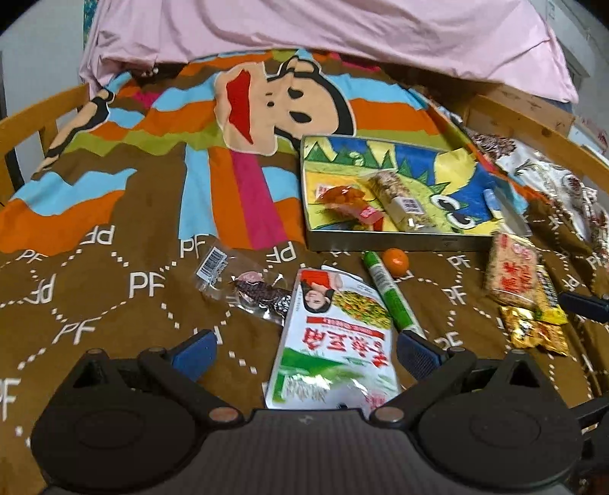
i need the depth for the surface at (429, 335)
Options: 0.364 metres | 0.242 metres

0.242 metres

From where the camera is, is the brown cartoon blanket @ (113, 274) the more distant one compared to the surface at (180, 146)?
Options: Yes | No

No

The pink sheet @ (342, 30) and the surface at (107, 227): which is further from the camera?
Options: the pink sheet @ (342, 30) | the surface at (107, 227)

the pink sheet @ (342, 30)

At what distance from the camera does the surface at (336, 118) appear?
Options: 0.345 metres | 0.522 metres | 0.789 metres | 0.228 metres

0.522 metres

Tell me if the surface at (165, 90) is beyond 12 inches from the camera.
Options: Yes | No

Yes

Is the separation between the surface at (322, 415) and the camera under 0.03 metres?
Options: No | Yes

No

